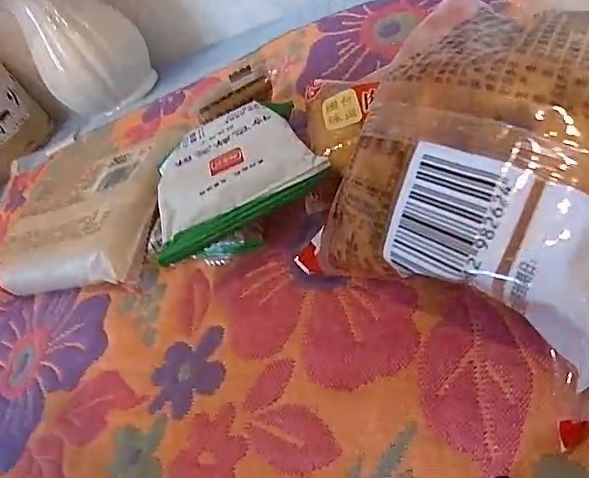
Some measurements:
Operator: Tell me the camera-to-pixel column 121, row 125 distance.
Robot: 37 cm
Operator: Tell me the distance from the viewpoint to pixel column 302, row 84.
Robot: 27 cm
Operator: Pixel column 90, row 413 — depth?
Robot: 18 cm
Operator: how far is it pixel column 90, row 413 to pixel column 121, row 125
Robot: 25 cm
